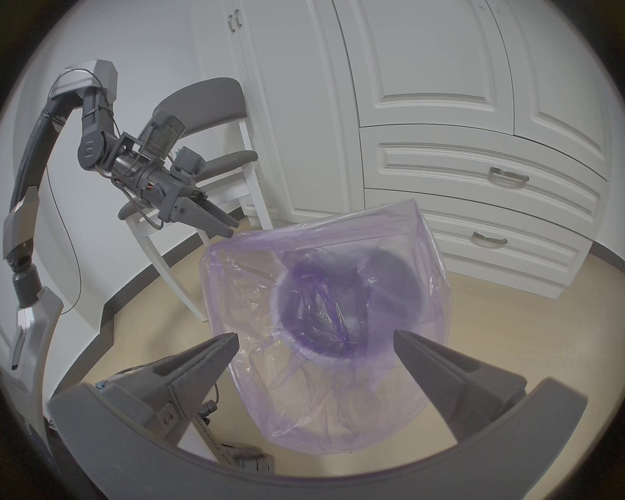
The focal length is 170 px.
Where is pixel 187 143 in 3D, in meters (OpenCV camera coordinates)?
(-0.669, -0.572, 0.672)

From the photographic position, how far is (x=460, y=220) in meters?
0.38

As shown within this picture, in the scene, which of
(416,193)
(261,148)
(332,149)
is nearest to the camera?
(416,193)

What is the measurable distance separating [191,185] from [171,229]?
3.145 feet

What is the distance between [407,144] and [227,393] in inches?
30.72

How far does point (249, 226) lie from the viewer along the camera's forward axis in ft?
3.55

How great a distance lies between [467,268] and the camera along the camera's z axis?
432 mm

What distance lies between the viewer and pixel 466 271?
1.439ft

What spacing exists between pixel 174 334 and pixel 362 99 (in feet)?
3.16

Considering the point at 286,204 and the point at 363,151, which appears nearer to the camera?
the point at 363,151

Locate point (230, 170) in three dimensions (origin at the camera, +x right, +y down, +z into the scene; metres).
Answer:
(-0.175, -0.171, 0.319)

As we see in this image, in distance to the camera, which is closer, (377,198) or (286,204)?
(377,198)

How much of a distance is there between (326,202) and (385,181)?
0.24m

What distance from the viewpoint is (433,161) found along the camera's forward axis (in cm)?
34.1

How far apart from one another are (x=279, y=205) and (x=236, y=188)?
45.3 centimetres

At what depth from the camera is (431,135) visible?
30.8 centimetres

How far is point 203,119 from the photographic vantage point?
1.534ft

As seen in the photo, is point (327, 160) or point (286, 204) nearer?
point (327, 160)

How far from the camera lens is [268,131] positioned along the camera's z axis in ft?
1.86

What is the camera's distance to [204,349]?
0.06 metres

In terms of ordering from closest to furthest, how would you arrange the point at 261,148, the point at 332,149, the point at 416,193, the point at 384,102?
1. the point at 384,102
2. the point at 416,193
3. the point at 332,149
4. the point at 261,148

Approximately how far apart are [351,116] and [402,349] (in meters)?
0.53

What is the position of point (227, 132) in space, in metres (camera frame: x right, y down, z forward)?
(-0.427, -0.592, 0.683)
